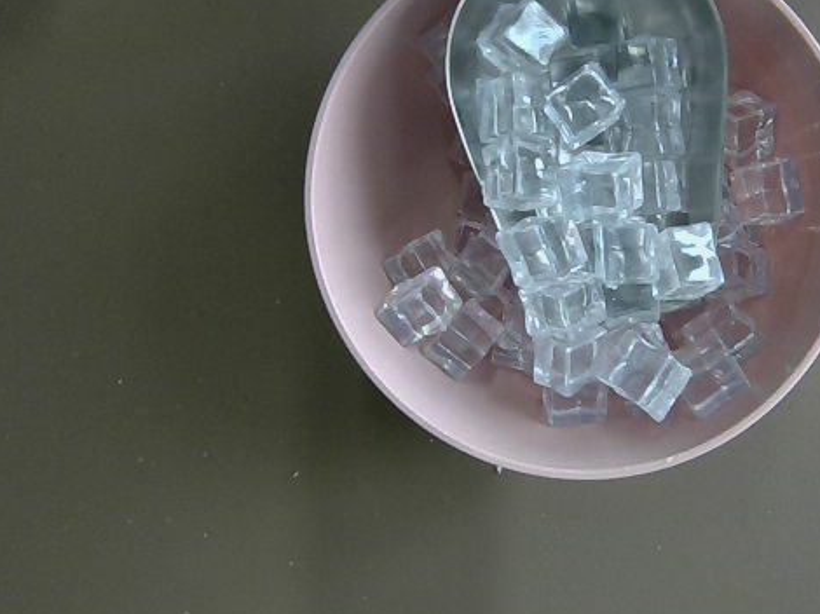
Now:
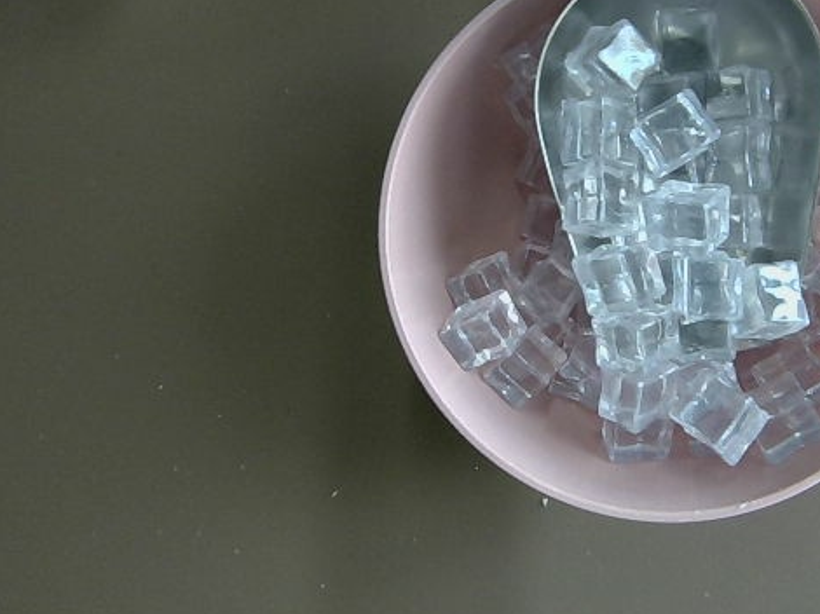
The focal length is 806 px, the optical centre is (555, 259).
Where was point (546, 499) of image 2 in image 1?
[498, 468]
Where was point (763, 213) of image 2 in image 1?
[679, 178]
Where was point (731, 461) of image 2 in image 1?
[658, 417]
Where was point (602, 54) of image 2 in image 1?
[510, 32]
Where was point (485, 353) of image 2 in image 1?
[423, 329]
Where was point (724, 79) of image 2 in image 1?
[631, 50]
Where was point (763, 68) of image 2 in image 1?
[669, 37]
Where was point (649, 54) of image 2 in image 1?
[557, 30]
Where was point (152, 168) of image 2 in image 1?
[94, 168]
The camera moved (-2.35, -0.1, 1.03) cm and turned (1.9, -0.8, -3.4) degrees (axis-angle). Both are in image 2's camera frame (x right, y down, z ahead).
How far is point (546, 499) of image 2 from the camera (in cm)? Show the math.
Match in image 1: (498, 468)
Lens distortion: small
With the camera's turn undone = (498, 468) rotated by (-1.9, 0.8, 3.4) degrees = (496, 493)
Shift in x = 496 - 546 = -50 px
Pixels from centre = 496 - 555 = -59 px
Depth = (focal length * move right - pixels from centre * move ahead) / shift = (806 * (-2.35) - (-59) * 1.03) / (-50) = (-1894.1 - (-60.77)) / (-50) = -1833.33 / (-50) = 36.7 cm
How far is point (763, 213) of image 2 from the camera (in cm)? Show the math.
Match in image 1: (679, 178)
Lens distortion: small
With the camera's turn undone = (679, 178) rotated by (-1.9, 0.8, 3.4) degrees = (694, 213)
Shift in x = 694 - 763 = -69 px
Pixels from centre = 694 - 555 = 139 px
Depth = (focal length * move right - pixels from centre * move ahead) / shift = (806 * (-2.35) - 139 * 1.03) / (-69) = (-1894.1 - 143.17) / (-69) = -2037.27 / (-69) = 29.5 cm
